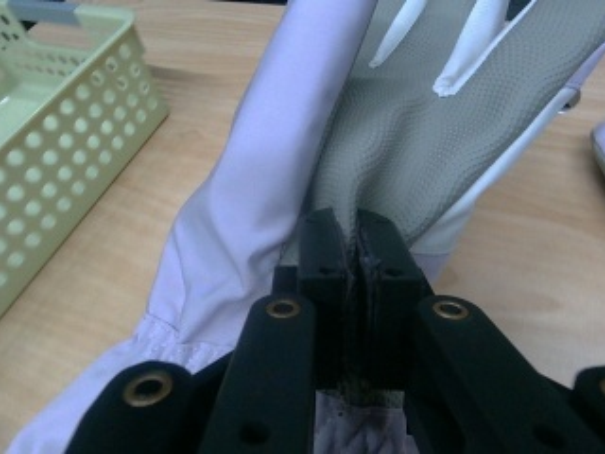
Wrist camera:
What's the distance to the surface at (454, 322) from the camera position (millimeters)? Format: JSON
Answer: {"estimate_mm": 69}
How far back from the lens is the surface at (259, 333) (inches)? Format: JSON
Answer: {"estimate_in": 2.6}
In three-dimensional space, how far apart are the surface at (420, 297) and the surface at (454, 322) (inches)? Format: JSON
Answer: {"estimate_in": 0.3}
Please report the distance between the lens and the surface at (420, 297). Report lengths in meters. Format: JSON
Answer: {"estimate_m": 0.076}
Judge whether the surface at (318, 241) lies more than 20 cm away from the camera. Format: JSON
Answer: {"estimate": false}
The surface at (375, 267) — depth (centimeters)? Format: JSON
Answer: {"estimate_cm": 8.1}
